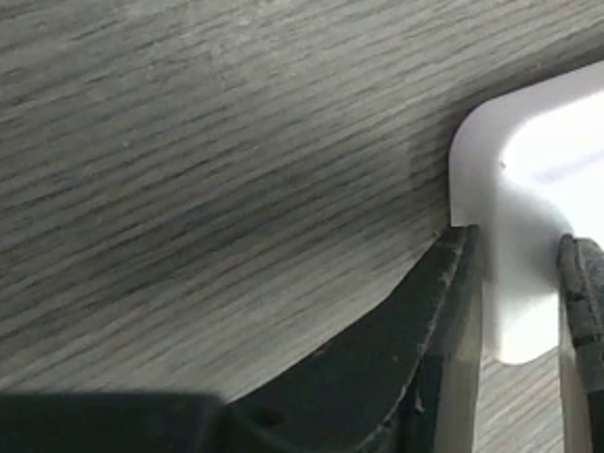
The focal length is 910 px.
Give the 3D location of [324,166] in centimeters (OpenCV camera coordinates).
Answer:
(0.4, -0.9, 13.9)

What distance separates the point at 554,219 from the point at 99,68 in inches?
2.83

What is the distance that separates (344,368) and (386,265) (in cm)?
6.4

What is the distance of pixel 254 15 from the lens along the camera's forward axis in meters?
0.123

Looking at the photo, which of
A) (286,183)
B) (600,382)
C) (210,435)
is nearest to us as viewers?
(210,435)

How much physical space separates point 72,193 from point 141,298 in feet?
0.062

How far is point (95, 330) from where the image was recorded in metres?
0.130

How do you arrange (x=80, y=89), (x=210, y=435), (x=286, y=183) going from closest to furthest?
(x=210, y=435) → (x=80, y=89) → (x=286, y=183)

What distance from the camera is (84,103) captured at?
4.59 inches

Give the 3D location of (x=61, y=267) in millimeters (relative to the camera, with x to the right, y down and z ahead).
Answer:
(-29, 5, 124)

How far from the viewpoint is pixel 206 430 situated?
0.126ft

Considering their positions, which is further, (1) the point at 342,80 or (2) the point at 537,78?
(2) the point at 537,78

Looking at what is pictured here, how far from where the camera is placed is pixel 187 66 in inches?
4.77

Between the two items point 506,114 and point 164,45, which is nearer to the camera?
point 164,45

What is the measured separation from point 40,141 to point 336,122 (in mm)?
41

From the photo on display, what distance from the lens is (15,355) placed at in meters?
0.126

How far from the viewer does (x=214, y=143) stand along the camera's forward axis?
0.128 metres

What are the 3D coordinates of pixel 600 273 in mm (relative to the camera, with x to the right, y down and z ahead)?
(39, 7, 115)

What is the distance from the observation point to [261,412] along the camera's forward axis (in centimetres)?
8.1

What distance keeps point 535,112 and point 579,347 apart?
0.058 m

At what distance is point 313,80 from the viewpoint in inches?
5.19
